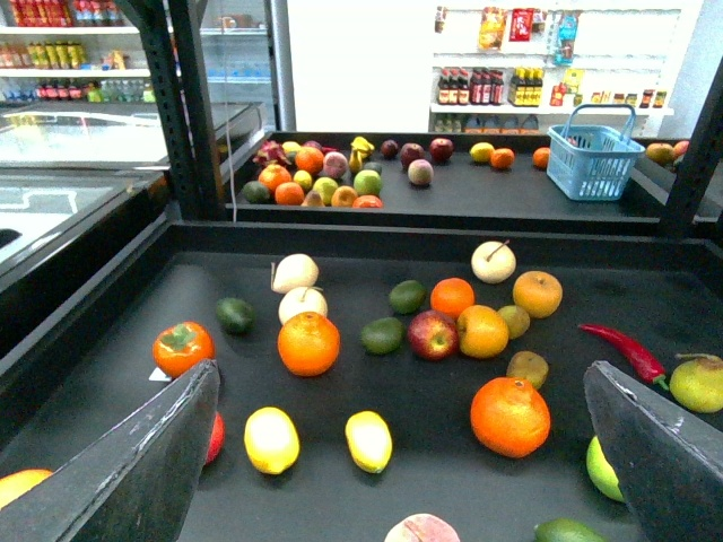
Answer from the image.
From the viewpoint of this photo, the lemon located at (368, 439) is 56.2 cm away.
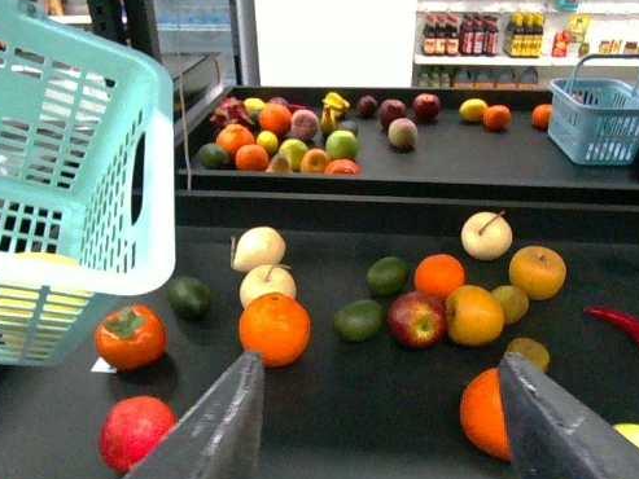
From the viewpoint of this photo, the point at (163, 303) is 83.3 cm away.
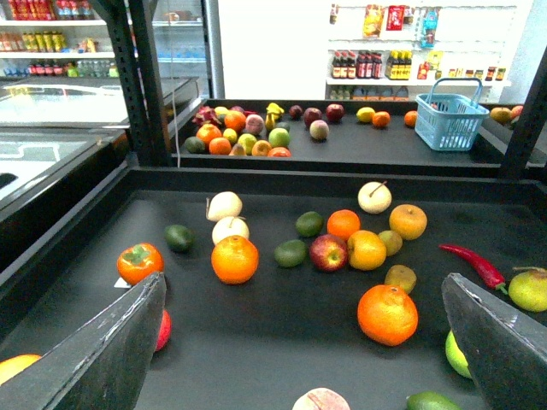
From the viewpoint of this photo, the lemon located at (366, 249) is 71.0 cm away.
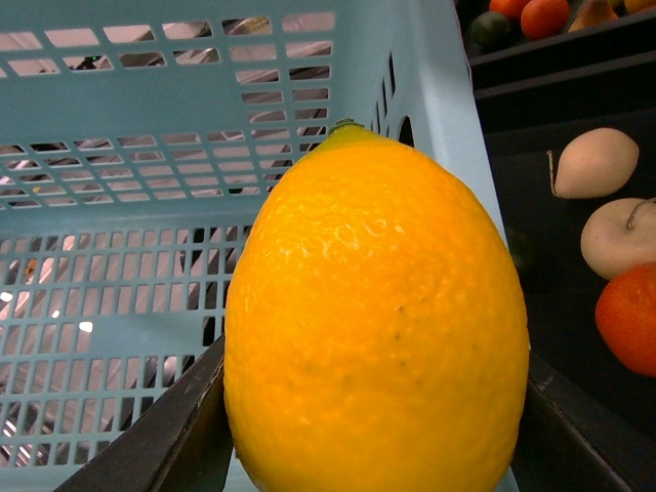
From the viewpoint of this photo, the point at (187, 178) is 32.3 cm away.
